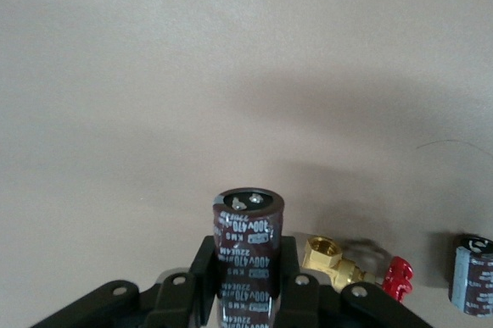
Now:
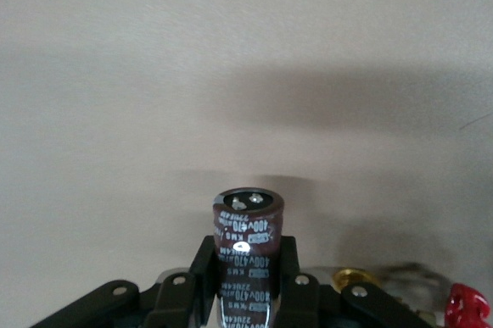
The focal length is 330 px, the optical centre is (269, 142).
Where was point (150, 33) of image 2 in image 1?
[203, 39]
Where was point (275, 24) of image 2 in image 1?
[298, 50]
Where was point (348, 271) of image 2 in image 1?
[320, 239]
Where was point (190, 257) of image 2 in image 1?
[203, 212]
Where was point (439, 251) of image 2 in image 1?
[388, 233]
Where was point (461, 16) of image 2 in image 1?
[429, 69]
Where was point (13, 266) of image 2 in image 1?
[59, 199]
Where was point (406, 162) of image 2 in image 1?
[375, 165]
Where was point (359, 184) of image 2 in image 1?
[338, 176]
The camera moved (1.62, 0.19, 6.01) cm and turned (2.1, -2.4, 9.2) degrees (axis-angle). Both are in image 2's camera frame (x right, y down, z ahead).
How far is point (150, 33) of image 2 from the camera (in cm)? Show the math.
Match in image 1: (203, 39)
Lens distortion: small
With the camera's turn undone = (203, 39) rotated by (-2.1, 2.4, -9.2) degrees = (203, 63)
Parallax in x = 203 - 150 = 53 px
Pixels from centre = 203 - 269 = -66 px
Depth = (focal length * move right - pixels from centre * move ahead) / parallax = (330 * 1.62 - (-66) * 6.01) / 53 = (534.6 - (-396.66)) / 53 = 931.26 / 53 = 17.6 cm
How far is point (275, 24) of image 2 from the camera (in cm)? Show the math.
Match in image 1: (298, 50)
Lens distortion: small
With the camera's turn undone = (298, 50) rotated by (-2.1, 2.4, -9.2) degrees = (298, 58)
Parallax in y = 58 - 24 = 34 px
Pixels from centre = 58 - 142 = -84 px
Depth = (focal length * move down - pixels from centre * move ahead) / parallax = (330 * 0.19 - (-84) * 6.01) / 34 = (62.7 - (-504.84)) / 34 = 567.54 / 34 = 16.7 cm
